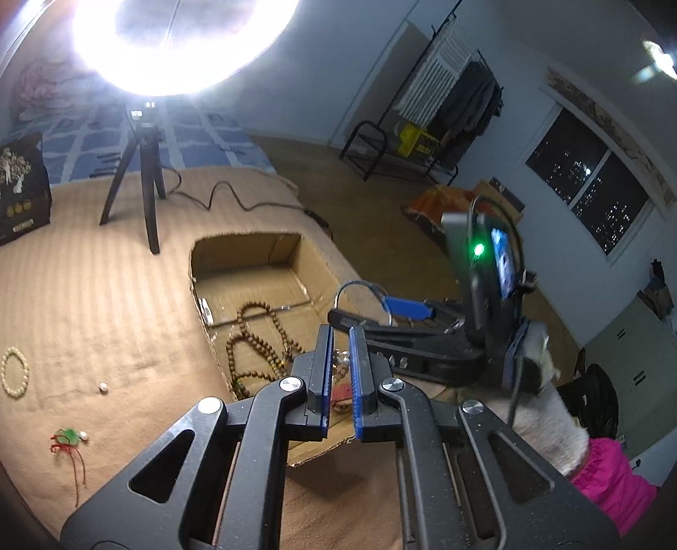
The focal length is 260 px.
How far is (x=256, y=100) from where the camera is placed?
136.9 centimetres

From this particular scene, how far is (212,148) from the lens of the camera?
0.576 metres

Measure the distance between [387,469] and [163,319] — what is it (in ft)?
1.041

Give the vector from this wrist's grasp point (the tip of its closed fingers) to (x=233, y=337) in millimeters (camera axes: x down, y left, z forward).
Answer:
(45, 118, 139)

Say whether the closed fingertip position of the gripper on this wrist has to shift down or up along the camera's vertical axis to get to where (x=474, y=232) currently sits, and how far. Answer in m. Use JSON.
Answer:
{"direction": "up", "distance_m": 0.053}

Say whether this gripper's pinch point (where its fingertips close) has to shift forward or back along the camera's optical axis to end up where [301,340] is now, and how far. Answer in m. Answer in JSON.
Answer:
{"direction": "forward", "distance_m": 0.186}

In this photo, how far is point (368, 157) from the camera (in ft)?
7.241

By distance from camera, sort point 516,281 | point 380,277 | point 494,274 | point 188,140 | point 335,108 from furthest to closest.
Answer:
point 335,108
point 380,277
point 188,140
point 516,281
point 494,274

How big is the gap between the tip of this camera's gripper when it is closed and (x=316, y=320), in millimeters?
223

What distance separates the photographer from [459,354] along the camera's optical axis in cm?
12.8

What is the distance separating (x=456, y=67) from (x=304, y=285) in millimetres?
2144

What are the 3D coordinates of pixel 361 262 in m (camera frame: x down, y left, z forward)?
(-0.020, -0.091, 1.084)

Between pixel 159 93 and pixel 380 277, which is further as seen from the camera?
pixel 380 277

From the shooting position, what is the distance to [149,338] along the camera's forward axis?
223 millimetres

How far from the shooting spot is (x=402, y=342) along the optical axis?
154mm

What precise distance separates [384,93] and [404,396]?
234.5cm

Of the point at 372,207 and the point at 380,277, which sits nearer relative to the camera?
the point at 380,277

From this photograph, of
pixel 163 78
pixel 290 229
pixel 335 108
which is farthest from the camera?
pixel 335 108

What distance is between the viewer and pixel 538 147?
204.7cm

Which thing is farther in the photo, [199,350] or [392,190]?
[392,190]

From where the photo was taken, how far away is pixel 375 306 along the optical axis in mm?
442

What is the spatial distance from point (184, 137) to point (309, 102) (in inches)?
52.90

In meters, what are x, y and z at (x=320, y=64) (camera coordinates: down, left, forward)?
(-1.369, 0.130, 1.372)

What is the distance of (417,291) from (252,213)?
2.811 ft

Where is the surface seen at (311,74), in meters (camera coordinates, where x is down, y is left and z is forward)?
(-1.306, 0.187, 1.410)

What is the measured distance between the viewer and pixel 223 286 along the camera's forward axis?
311 mm

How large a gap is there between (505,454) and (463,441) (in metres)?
0.014
